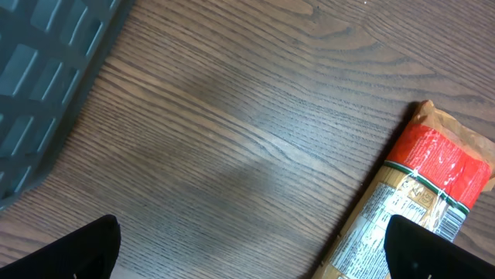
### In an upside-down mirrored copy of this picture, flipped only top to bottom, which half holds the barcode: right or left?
right

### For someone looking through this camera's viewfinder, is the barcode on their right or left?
right

